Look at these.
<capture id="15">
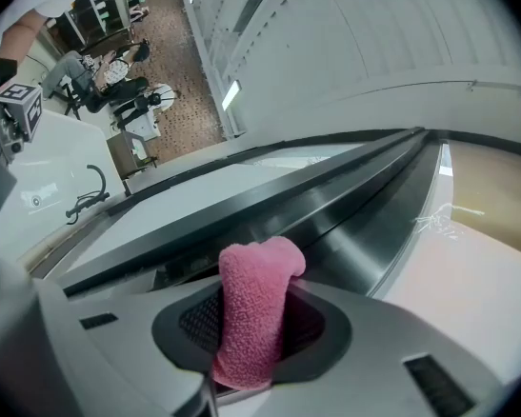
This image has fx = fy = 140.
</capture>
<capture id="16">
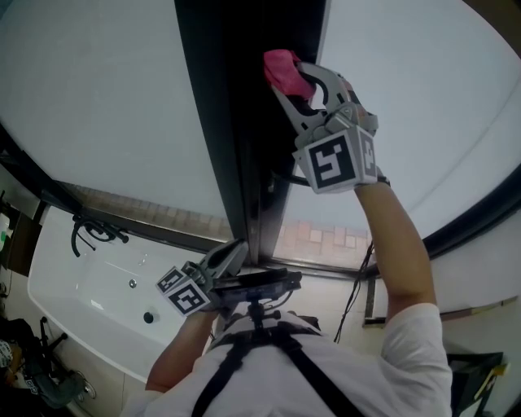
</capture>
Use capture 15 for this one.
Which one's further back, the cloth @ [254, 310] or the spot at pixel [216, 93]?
The spot at pixel [216, 93].
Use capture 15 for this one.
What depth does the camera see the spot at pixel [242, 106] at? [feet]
7.8 ft.
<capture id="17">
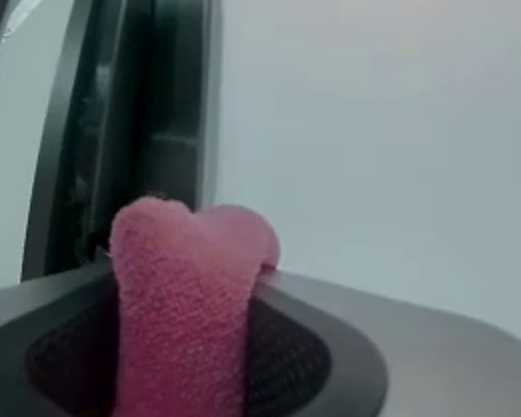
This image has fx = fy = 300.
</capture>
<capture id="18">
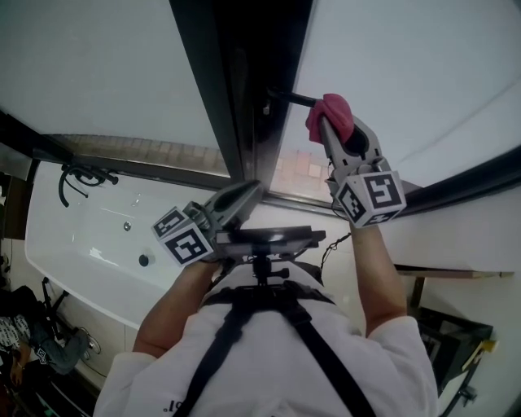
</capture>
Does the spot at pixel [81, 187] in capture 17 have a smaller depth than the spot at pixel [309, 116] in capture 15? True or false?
True.
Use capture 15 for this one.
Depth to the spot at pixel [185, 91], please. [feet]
7.7 ft.
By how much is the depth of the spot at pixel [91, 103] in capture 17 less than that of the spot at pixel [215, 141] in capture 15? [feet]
9.1 ft.
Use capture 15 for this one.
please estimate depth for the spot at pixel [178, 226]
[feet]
0.5 ft.
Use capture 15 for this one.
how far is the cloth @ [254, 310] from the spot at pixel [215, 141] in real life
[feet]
11.3 ft.
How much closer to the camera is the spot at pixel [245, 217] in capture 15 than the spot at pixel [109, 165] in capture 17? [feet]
0.2 ft.
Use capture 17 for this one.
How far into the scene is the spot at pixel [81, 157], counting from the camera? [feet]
0.7 ft.
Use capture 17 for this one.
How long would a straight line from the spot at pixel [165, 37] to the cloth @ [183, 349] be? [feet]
0.8 ft.
